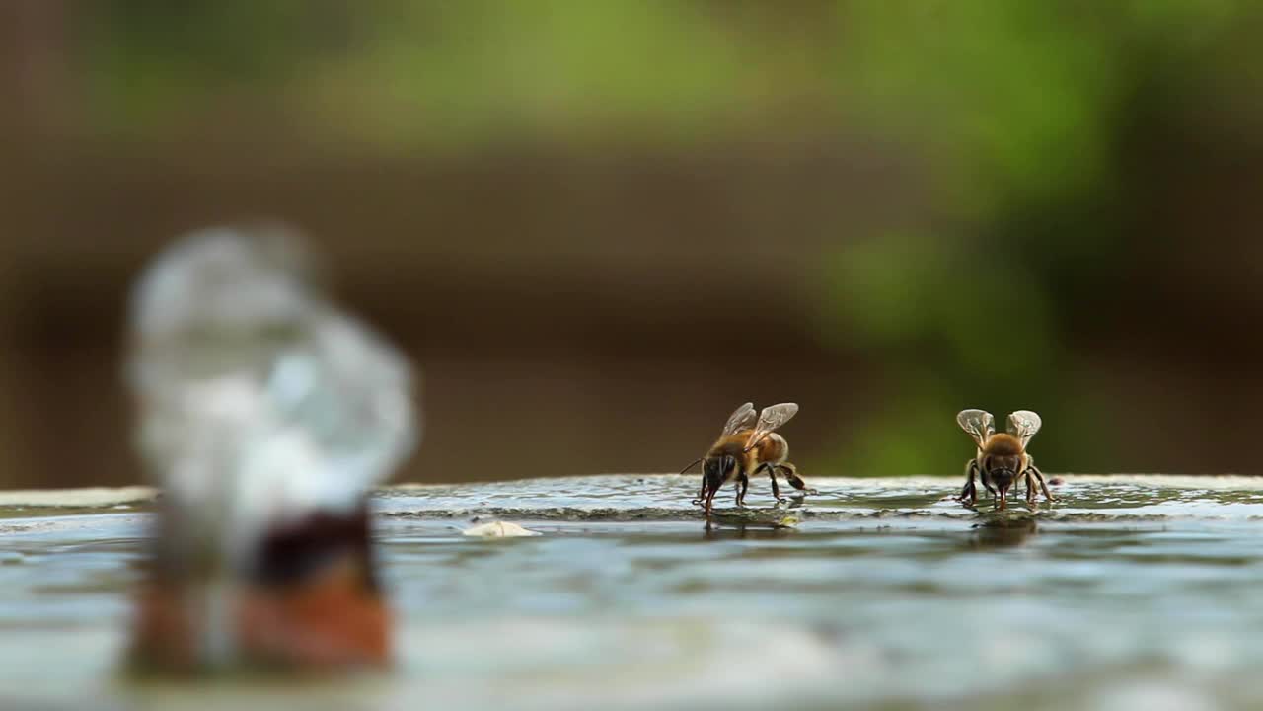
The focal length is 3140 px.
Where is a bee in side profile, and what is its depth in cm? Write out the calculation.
Pixel: (748, 454)
Endpoints: (694, 501), (797, 412)
Span in the image = sqrt((797 - 694)^2 + (501 - 412)^2) = 136 px
Actual span ≈ 1.6 cm
Depth = focal length * actual span / span in the image = 3140 * 1.6 / 136 = 36.9 cm
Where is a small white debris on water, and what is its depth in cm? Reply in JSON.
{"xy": [497, 530], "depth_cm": 30.2}
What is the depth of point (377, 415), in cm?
22.9
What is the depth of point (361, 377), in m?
0.229
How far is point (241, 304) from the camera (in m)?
0.225
